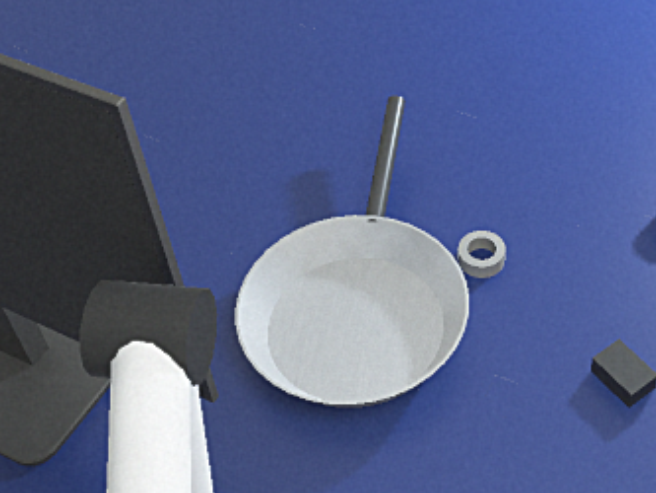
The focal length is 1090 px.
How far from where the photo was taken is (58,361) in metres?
1.162

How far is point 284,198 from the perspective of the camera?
50.86 inches

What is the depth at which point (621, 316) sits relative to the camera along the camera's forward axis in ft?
3.724

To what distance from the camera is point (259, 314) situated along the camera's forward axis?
1.163 m

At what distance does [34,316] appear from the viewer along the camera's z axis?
1.030 m

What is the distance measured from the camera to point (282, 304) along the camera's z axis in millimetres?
1186

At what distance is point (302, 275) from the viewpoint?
3.967 feet

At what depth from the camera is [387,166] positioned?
48.48 inches
